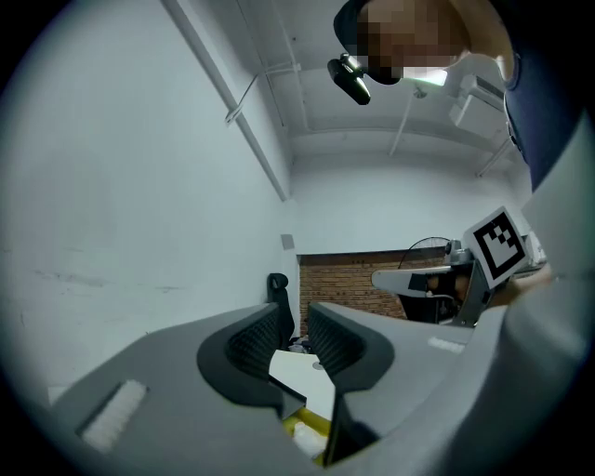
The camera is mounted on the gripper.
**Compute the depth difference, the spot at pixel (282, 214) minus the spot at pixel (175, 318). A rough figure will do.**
About 1.46 m.

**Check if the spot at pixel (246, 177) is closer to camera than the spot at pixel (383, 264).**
Yes.

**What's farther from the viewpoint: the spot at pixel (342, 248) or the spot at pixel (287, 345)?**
The spot at pixel (342, 248).

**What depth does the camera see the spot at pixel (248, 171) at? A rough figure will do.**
About 0.99 m.

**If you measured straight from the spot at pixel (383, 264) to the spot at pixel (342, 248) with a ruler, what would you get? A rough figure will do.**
About 0.62 m.

